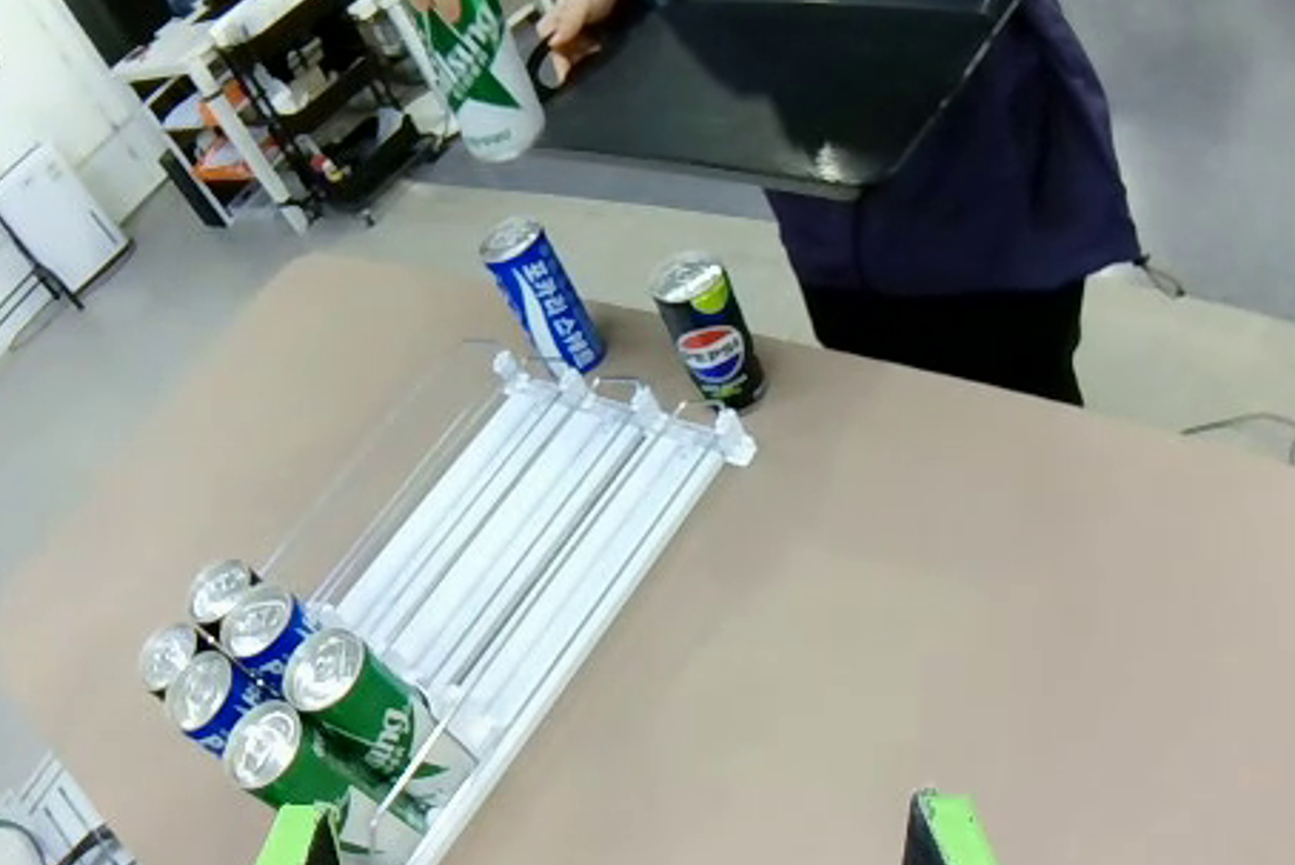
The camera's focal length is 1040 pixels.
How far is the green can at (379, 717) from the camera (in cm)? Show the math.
Real span ≈ 4.9 cm
Edges: (348, 752), (408, 686)
Span in the image = √((408 − 348)² + (752 − 686)²) = 89 px
Distance = focal length × real span / span in the image = 1040 × 4.9 / 89 = 57.3 cm
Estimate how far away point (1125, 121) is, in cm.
211.7
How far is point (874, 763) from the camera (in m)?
0.541
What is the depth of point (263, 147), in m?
3.041
